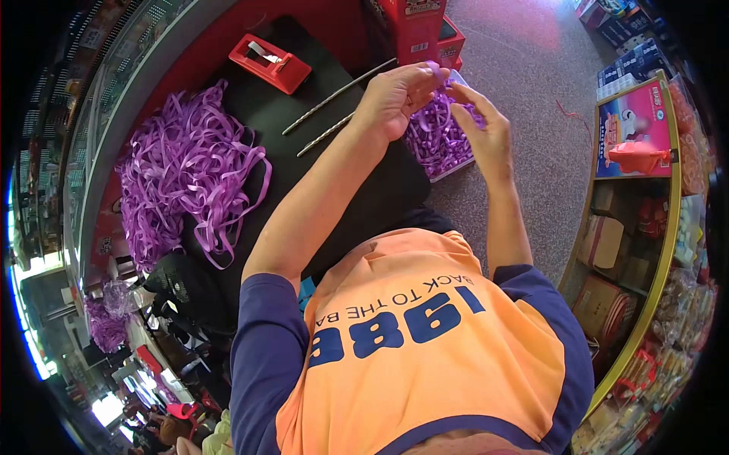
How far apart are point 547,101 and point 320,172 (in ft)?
4.94

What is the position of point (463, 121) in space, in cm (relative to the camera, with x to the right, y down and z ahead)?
(11.6, -12.7, 24.6)

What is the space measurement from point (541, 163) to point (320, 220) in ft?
4.23

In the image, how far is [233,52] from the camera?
28.2 centimetres

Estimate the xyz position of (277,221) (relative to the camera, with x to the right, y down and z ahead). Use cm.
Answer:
(-10.5, -0.5, 25.6)

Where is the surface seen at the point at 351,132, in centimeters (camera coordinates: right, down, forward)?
(-1.8, -9.9, 23.4)

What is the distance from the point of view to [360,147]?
0.24 m

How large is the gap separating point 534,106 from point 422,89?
124.0cm

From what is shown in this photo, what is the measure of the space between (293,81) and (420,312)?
379 mm

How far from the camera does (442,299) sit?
0.781 ft

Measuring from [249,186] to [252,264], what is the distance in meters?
0.20

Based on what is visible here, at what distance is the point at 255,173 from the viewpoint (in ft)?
1.30

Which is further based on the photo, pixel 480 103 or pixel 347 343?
pixel 480 103

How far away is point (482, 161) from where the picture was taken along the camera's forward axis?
0.26m

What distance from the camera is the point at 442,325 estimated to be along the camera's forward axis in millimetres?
212

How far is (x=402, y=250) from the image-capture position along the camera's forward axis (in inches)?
16.06

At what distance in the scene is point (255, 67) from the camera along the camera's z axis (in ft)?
0.95

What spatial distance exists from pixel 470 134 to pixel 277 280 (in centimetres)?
29.3

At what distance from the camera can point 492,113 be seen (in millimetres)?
233
